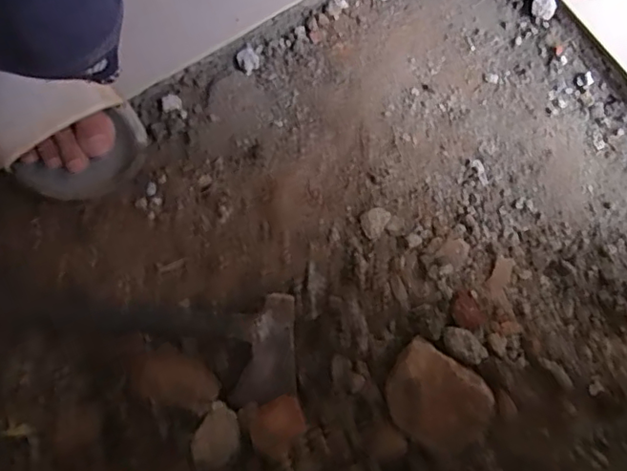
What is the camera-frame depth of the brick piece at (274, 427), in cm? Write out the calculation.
Edges: (278, 397), (278, 458)
Physical size parallel to the image plane ≈ 4.9 cm
Size in pixels = 458 - 397 = 61 px
Focal length ≈ 560 px
Depth = focal length · physical size / size in pixels = 560 · 4.9 / 61 = 45.0 cm
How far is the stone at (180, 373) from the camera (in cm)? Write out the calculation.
Edges: (133, 357), (215, 400)
Physical size parallel to the image plane ≈ 7.7 cm
Size in pixels = √((215 - 133)² + (400 - 357)²) = 93 px
Depth = focal length · physical size / size in pixels = 560 · 7.7 / 93 = 46.4 cm
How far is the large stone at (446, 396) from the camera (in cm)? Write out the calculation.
Edges: (390, 371), (484, 433)
Physical size parallel to the image plane ≈ 9.1 cm
Size in pixels = √((484 - 390)² + (433 - 371)²) = 113 px
Depth = focal length · physical size / size in pixels = 560 · 9.1 / 113 = 45.1 cm
